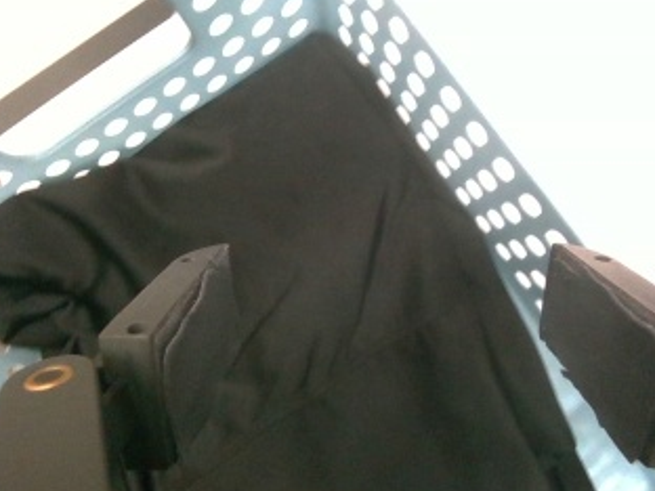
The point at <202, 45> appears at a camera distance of 177 millimeters.
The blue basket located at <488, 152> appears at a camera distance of 157 millimeters.
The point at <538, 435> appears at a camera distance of 201 millimeters.
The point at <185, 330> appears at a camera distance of 76 millimeters.
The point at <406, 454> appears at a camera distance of 206 millimeters.
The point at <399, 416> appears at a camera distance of 207 millimeters.
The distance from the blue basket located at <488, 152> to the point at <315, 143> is 81 millimeters.
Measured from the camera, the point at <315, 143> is 209 millimeters away.
